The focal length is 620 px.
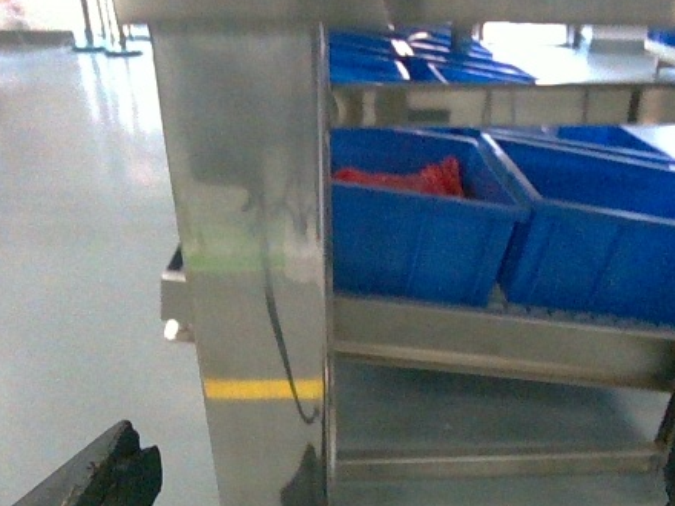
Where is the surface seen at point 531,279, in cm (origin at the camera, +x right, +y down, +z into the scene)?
(29.3, 4.1, 92.9)

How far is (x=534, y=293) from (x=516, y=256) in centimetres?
6.9

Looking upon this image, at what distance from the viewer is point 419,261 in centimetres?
90.3

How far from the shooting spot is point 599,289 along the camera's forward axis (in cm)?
94.4

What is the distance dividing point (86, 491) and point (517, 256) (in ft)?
2.937

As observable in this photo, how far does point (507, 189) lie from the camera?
37.13 inches

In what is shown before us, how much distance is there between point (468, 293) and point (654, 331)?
294 mm

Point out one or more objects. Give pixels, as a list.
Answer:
- steel post [256,312]

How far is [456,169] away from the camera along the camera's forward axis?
1.128m

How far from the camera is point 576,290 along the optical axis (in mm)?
942

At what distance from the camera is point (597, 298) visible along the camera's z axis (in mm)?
951

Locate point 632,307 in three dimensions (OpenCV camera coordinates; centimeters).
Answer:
(46.8, 8.6, 96.4)

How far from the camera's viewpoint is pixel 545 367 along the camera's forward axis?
0.936 metres

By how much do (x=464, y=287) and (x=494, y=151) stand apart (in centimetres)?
28.8

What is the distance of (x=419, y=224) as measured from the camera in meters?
0.873
